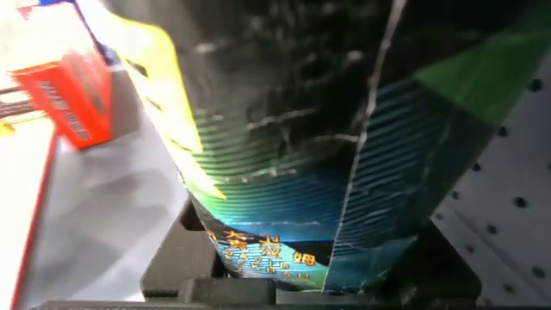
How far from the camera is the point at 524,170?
129 millimetres

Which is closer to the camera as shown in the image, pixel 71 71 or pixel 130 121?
pixel 71 71

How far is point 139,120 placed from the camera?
36.7 cm

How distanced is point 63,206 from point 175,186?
0.345ft

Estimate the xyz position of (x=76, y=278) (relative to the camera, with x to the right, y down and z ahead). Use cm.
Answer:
(-16.2, 10.1, 23.0)

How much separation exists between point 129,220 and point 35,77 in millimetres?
154

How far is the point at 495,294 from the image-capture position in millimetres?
169

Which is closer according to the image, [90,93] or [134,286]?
[134,286]

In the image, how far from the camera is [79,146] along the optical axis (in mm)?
324

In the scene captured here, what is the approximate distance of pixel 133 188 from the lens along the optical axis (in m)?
0.293

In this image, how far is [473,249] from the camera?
171 mm

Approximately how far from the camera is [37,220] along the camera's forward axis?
0.876ft

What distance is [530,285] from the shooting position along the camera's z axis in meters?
0.146

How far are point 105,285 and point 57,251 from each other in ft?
0.198

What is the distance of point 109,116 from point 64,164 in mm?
77

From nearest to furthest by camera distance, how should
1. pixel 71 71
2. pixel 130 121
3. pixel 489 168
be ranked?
pixel 489 168 < pixel 71 71 < pixel 130 121

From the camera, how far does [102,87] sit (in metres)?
0.372

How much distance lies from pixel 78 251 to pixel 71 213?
44 millimetres

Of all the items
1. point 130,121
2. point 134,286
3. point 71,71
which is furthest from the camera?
point 130,121

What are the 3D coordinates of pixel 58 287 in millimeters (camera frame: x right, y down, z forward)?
(-172, 106, 226)

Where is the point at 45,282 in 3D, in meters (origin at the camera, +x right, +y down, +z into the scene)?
(-0.184, 0.103, 0.228)

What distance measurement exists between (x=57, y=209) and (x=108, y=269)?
92mm
